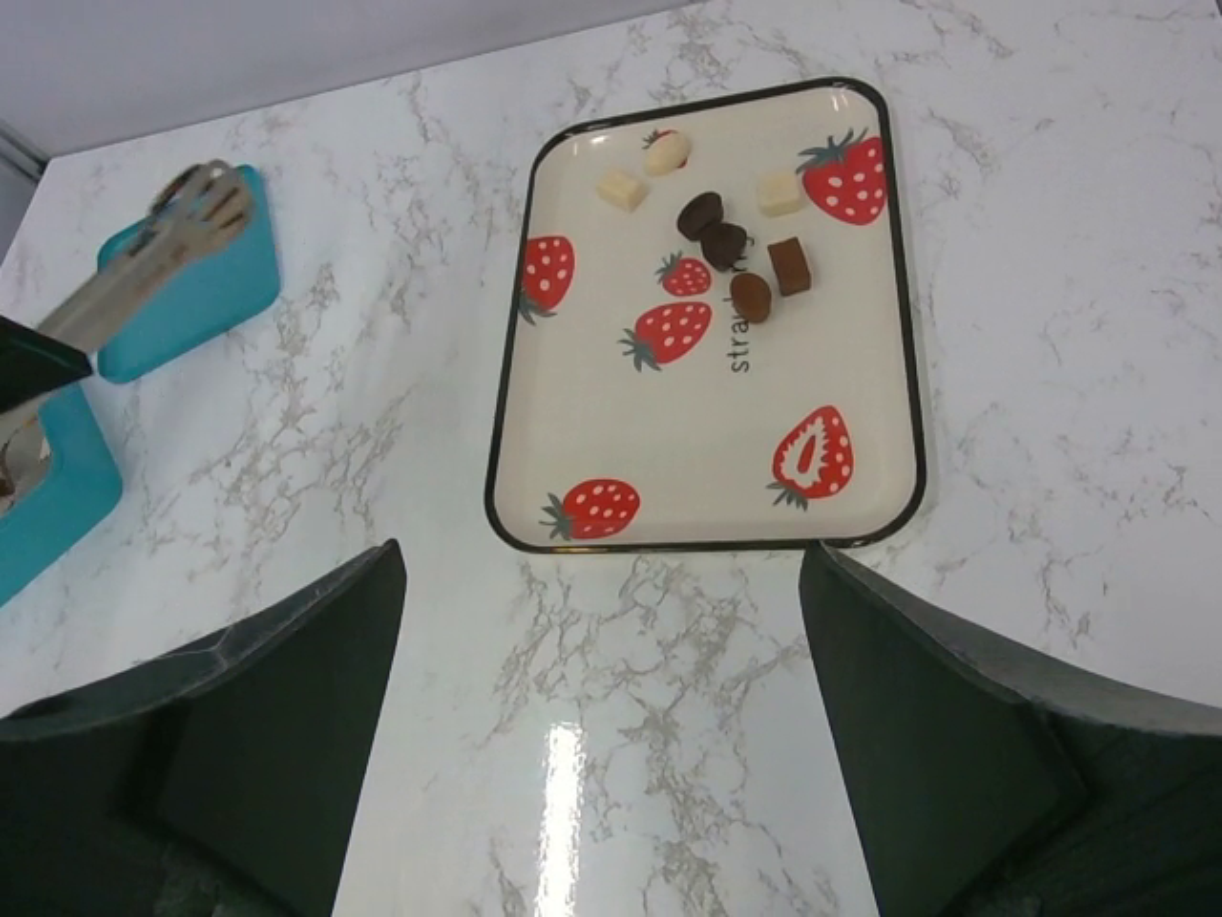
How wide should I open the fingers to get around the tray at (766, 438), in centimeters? Around 26.8 centimeters
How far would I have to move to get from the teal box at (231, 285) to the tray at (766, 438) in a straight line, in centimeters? Around 50.1 centimeters
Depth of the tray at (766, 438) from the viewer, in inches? Around 18.0 inches
